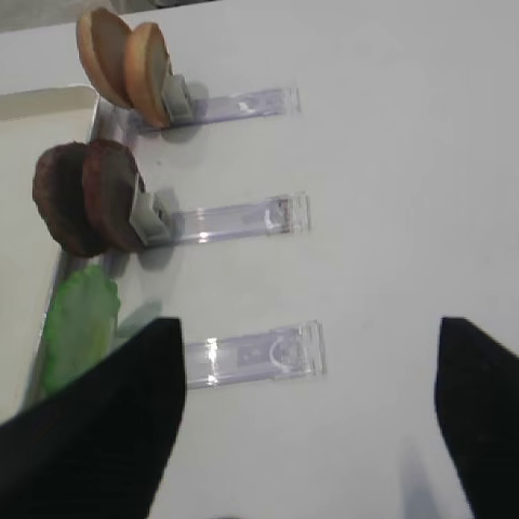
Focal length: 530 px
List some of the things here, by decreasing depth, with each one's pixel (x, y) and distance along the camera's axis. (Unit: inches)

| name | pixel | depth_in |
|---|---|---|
| clear plastic tray | [279, 101] | 21.1 |
| clear plastic tray | [283, 213] | 17.8 |
| brown toy patty | [109, 169] | 15.3 |
| brown toy patty | [57, 191] | 15.0 |
| clear plastic tray | [293, 351] | 14.9 |
| green toy lettuce | [80, 323] | 12.2 |

